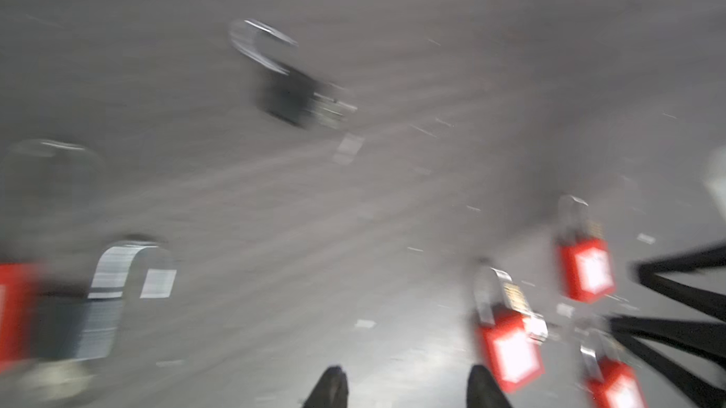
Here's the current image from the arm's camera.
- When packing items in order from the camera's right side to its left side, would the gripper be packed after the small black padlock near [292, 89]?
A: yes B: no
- B: no
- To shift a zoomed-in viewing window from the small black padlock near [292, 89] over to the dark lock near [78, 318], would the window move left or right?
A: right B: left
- B: left
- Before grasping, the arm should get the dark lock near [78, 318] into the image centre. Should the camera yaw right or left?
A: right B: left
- B: left
